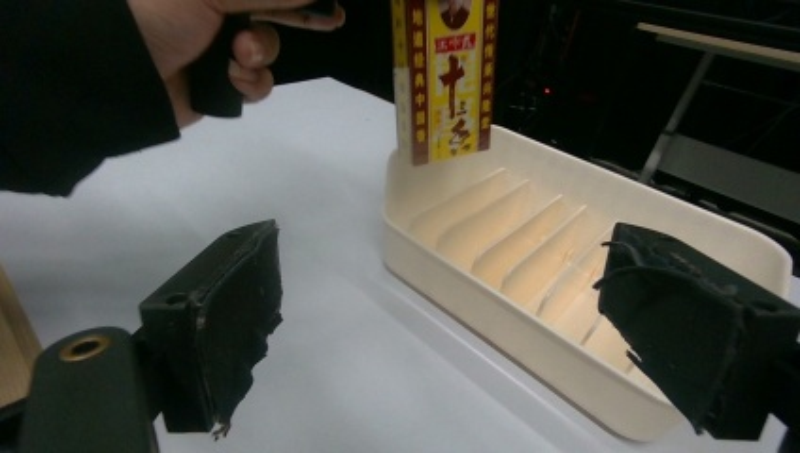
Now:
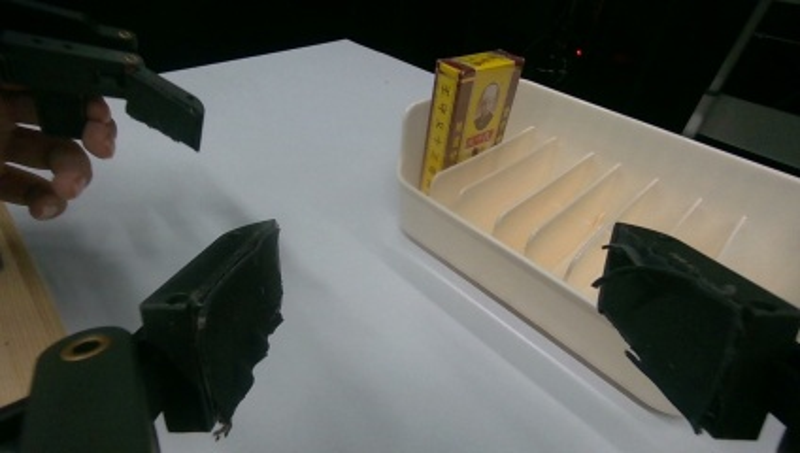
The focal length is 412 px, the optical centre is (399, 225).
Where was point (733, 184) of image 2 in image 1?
[683, 226]
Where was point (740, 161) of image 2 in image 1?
[689, 206]
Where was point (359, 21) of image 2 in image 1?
[340, 58]
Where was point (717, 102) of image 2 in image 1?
[674, 141]
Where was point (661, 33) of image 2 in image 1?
[621, 77]
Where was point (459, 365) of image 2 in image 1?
[440, 396]
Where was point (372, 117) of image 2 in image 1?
[354, 154]
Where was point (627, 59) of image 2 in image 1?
[592, 99]
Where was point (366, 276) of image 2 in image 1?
[351, 310]
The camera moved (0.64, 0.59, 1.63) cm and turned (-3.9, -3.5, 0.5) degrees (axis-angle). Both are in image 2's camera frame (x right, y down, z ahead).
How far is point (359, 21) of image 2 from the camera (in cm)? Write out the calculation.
In image 1: (340, 58)
Lens distortion: small
With the camera's turn undone = (340, 58) rotated by (3.9, 3.5, -0.5) degrees = (362, 26)
Disparity in y = 26 - 21 = 5 px, too small to triangulate
Depth: about 107.9 cm
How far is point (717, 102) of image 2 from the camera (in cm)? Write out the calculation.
In image 1: (674, 141)
Lens distortion: small
With the camera's turn undone = (674, 141) rotated by (3.9, 3.5, -0.5) degrees = (716, 104)
Disparity in y = 104 - 102 = 2 px, too small to triangulate
Depth: about 142.2 cm
